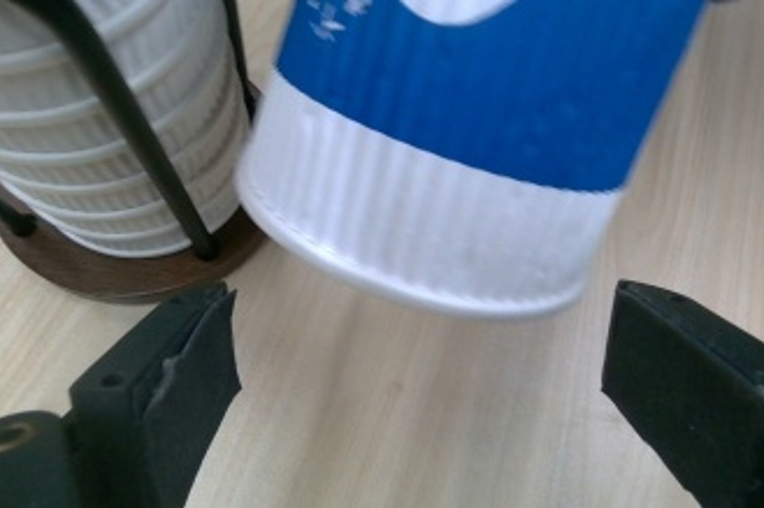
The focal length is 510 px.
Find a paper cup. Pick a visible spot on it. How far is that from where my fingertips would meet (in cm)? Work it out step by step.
Where the fingertips would meet: at (414, 312), depth ~ 11.4 cm
Paper cup: at (456, 119), depth ~ 7.0 cm
Forward = object depth - fingertip depth = 7.0 - 11.4 = -4.4 cm
Right of the fingertips ~ 0.2 cm
Down from the fingertips ~ -3.0 cm
Distance = sqrt(forward**2 + right**2 + down**2) = sqrt((-4.4)**2 + 0.2**2 + (-3.0)**2) = 5.3 cm
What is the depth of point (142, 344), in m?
0.073
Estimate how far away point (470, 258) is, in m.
0.079
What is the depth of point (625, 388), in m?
0.082
